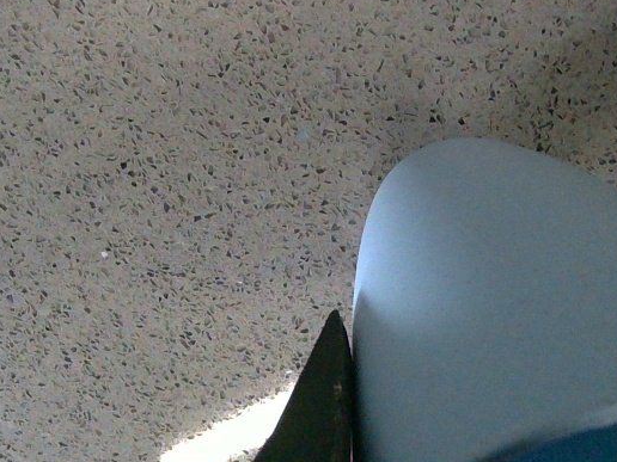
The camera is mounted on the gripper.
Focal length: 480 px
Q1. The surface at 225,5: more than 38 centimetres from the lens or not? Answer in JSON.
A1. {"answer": false}

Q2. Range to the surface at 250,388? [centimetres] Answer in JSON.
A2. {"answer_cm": 18.8}

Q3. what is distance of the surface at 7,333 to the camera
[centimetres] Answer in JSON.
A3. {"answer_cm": 18.8}

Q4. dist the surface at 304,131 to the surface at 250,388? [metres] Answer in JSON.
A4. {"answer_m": 0.102}

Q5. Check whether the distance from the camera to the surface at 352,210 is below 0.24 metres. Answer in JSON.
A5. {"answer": true}

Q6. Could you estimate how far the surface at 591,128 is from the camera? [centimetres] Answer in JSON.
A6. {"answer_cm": 15.8}

